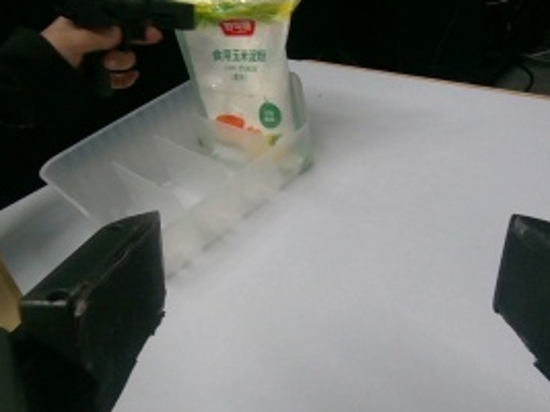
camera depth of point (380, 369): 0.276 m.
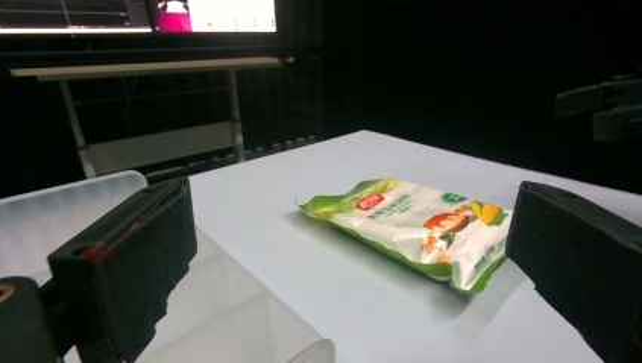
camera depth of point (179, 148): 1.794 m.
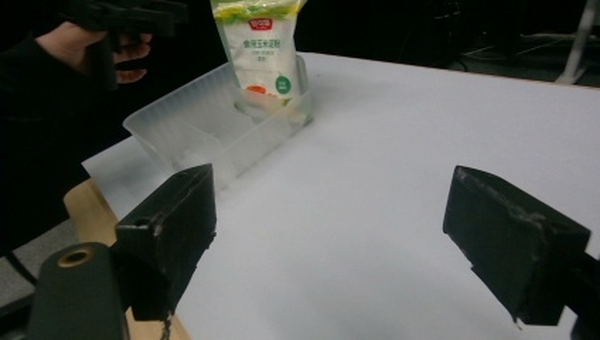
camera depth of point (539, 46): 1.705 m.
